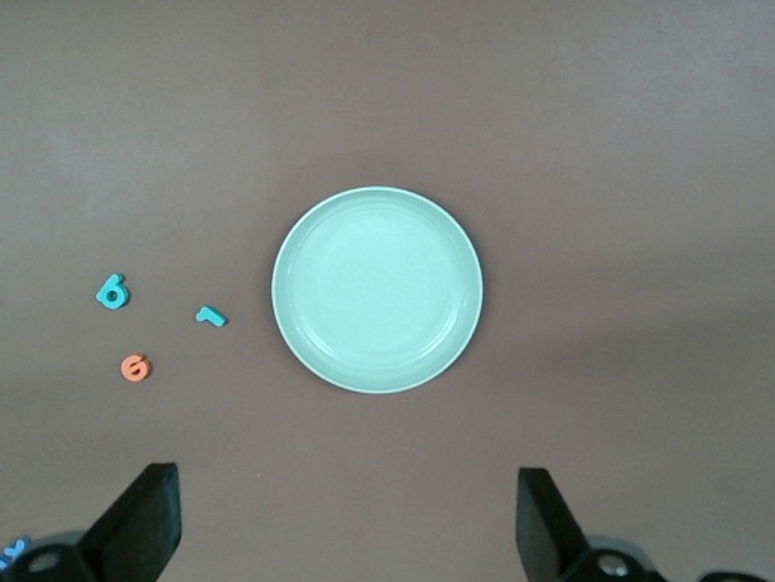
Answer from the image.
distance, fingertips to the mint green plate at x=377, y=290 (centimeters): 40.9
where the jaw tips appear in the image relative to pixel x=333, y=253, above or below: below
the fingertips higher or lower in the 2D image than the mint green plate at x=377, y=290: lower
